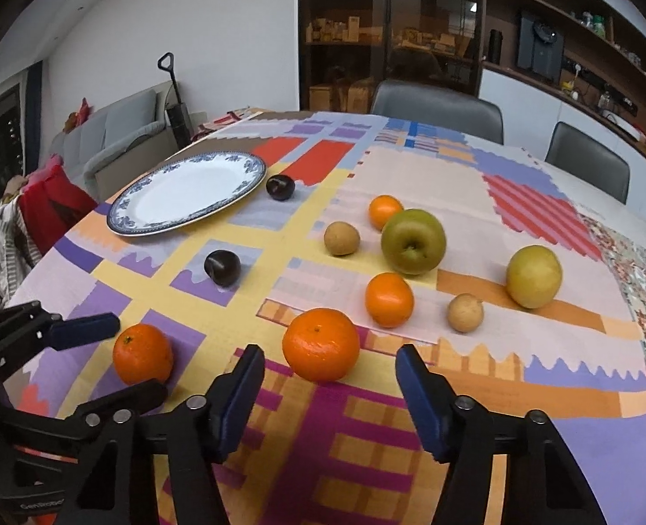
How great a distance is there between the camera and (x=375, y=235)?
9.39 inches

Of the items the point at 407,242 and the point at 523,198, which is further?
the point at 523,198

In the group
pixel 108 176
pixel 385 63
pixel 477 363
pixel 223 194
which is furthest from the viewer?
pixel 108 176

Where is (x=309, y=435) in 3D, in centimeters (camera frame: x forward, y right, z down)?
(11.9, -0.7, 8.9)

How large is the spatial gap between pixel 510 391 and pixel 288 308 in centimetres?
15.9

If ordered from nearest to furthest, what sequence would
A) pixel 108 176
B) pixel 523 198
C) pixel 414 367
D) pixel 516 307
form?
pixel 414 367 < pixel 516 307 < pixel 523 198 < pixel 108 176

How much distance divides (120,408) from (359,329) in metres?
0.146

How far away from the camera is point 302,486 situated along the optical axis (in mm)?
98

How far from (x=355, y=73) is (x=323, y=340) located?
1.432 metres

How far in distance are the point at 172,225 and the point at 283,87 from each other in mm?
1646

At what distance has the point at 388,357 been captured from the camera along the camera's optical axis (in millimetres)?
152

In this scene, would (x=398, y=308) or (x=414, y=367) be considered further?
(x=398, y=308)

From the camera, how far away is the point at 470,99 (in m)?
0.568

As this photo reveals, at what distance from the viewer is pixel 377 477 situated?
0.329 feet

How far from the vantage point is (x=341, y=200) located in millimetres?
285

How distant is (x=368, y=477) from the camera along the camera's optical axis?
0.101 metres

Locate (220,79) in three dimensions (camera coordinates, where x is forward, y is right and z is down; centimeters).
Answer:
(150.0, -72.3, -129.7)

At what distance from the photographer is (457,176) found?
0.347 m

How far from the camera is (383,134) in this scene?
19.14 inches

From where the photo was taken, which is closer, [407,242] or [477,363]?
[477,363]

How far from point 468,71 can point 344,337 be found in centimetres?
138.5

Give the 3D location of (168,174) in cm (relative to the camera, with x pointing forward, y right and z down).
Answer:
(35.3, -23.7, -13.8)

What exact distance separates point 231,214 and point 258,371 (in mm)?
200
